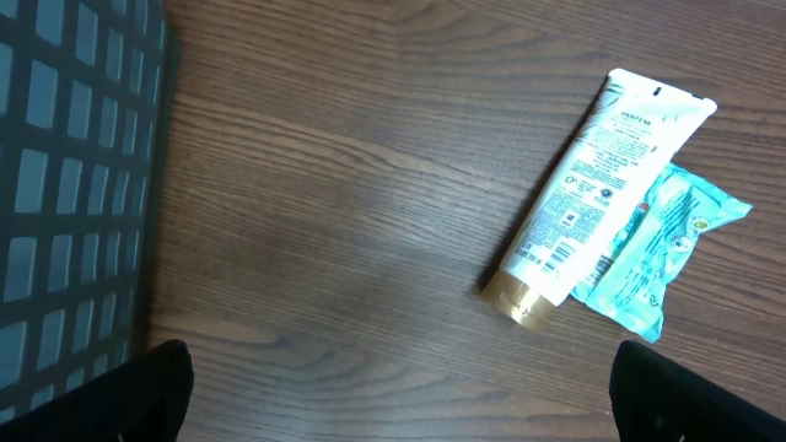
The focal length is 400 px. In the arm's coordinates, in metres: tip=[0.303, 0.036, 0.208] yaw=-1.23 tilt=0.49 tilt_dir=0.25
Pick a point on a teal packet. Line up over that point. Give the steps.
Teal packet: at (685, 208)
Spot straight below the gripper: (379, 274)
Error right in the picture: about 0.217 m
Error up in the picture: about 0.052 m
Picture right, in the arm's axes = (cos(yaw), sin(yaw)) = (cos(-1.23), sin(-1.23)) = (0.334, -0.942)
Picture up, in the arm's axes = (-sin(yaw), cos(yaw)) = (0.942, 0.334)
Move = error right * picture right + error up * picture up = 0.217 * (0.334, -0.942) + 0.052 * (0.942, 0.334) = (0.121, -0.187) m
Goal = tip + move = (0.303, 0.036) + (0.121, -0.187) = (0.424, -0.151) m
Length of the move = sqrt(0.121^2 + (-0.187)^2) = 0.223 m
Lined up before the move (within 0.02 m)? 0.223 >= 0.02, so no
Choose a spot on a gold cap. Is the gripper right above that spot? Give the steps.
Gold cap: at (509, 294)
Spot straight below the gripper: (379, 274)
Error right in the picture: about 0.090 m
Error up in the picture: about -0.010 m
Picture right, in the arm's axes = (cos(yaw), sin(yaw)) = (cos(-1.23), sin(-1.23)) = (0.334, -0.942)
Picture up, in the arm's axes = (-sin(yaw), cos(yaw)) = (0.942, 0.334)
Move = error right * picture right + error up * picture up = 0.090 * (0.334, -0.942) + (-0.010) * (0.942, 0.334) = (0.021, -0.088) m
Goal = tip + move = (0.303, 0.036) + (0.021, -0.088) = (0.324, -0.052) m
Length of the move = sqrt(0.021^2 + (-0.088)^2) = 0.090 m
Lined up (within 0.02 m)? 0.090 >= 0.02, so no
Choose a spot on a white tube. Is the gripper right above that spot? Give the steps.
White tube: at (647, 116)
Spot straight below the gripper: (379, 274)
Error right in the picture: about 0.194 m
Error up in the picture: about 0.119 m
Picture right, in the arm's axes = (cos(yaw), sin(yaw)) = (cos(-1.23), sin(-1.23)) = (0.334, -0.942)
Picture up, in the arm's axes = (-sin(yaw), cos(yaw)) = (0.942, 0.334)
Move = error right * picture right + error up * picture up = 0.194 * (0.334, -0.942) + 0.119 * (0.942, 0.334) = (0.177, -0.143) m
Goal = tip + move = (0.303, 0.036) + (0.177, -0.143) = (0.480, -0.107) m
Length of the move = sqrt(0.177^2 + (-0.143)^2) = 0.228 m
Lined up (within 0.02 m)? 0.228 >= 0.02, so no
